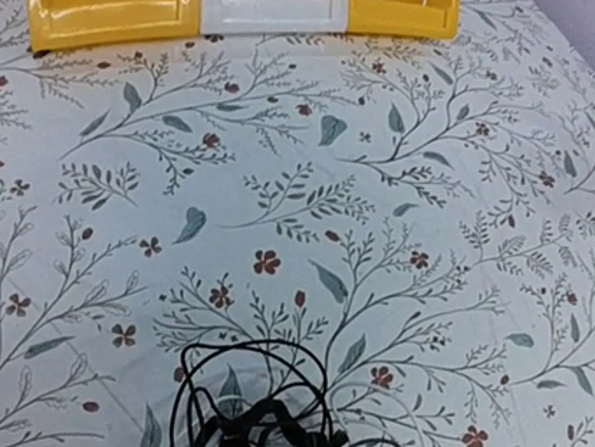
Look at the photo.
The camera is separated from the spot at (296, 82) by 370mm.
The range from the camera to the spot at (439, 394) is 276mm.
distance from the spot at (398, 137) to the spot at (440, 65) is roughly 123mm
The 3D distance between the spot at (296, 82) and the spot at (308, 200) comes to 108mm.
